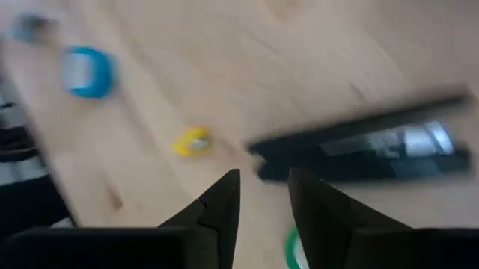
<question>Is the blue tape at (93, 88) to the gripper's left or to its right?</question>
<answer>That's left.</answer>
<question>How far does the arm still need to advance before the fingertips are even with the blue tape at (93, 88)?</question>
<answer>Looks like 197 mm.</answer>
